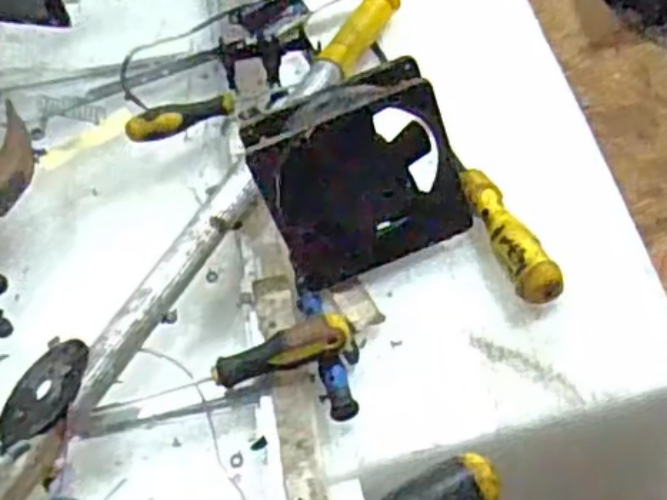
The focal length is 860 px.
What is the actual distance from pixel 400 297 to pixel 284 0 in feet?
1.104

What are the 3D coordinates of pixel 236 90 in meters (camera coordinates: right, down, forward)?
(-0.077, -0.127, 0.688)

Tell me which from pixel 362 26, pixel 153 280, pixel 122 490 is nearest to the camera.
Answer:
pixel 122 490

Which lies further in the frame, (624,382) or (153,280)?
(153,280)

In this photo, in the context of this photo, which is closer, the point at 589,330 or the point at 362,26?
the point at 589,330

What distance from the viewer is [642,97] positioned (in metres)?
1.105

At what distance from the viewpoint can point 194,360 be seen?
0.560m

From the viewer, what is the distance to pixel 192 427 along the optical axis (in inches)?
20.08

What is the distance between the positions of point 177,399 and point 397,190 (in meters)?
0.193

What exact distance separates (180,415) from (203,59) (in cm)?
32.8

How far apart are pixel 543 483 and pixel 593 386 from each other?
252 millimetres

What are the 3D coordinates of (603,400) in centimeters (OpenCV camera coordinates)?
(15.4, 8.6, 48.6)

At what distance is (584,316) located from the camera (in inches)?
20.49

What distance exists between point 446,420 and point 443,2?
1.216 feet

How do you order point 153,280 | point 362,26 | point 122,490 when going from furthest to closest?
point 362,26, point 153,280, point 122,490

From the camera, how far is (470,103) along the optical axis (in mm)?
642

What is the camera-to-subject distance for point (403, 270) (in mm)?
576

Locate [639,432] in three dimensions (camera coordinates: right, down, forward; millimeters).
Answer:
(250, 149, 697)

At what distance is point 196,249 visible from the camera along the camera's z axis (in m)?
0.560

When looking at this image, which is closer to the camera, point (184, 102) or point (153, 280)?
point (153, 280)

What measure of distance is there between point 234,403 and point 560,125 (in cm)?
30.0

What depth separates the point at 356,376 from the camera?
1.773 feet

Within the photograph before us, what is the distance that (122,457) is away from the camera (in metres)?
0.498
